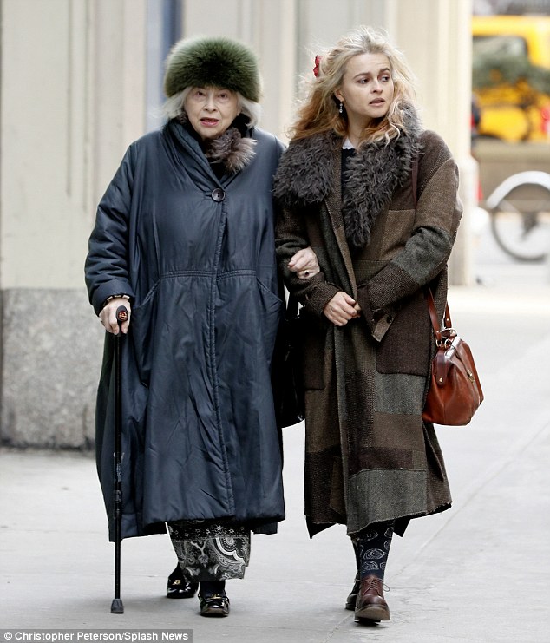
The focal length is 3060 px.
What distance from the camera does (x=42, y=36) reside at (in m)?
15.4

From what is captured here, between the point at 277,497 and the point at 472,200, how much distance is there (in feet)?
85.5

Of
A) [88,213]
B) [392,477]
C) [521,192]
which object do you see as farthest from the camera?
[521,192]

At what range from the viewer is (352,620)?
9.69 meters

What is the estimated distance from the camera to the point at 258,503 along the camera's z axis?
960 cm

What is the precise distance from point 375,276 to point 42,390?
6.23 m

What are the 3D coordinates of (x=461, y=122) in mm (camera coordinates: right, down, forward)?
(2219, -2358, 36281)

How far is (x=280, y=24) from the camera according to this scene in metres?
22.6

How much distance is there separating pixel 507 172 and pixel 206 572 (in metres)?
54.9

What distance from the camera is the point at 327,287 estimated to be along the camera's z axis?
380 inches

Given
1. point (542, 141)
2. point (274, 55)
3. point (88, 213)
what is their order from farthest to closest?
point (542, 141) → point (274, 55) → point (88, 213)

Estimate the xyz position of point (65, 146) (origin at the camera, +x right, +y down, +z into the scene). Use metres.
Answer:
(-1.06, -0.89, 15.48)

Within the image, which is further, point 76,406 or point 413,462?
point 76,406

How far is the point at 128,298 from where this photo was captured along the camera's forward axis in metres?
9.75

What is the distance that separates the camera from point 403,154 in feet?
31.6

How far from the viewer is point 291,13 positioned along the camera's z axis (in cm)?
2348

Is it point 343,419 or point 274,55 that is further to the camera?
point 274,55

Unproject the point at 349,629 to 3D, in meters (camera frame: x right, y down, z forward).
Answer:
(0.23, 0.95, 9.45)

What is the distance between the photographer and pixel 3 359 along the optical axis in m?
15.7

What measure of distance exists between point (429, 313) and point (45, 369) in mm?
6106

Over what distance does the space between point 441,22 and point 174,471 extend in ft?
83.2

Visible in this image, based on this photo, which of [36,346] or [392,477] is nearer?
[392,477]

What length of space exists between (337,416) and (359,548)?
1.41 feet
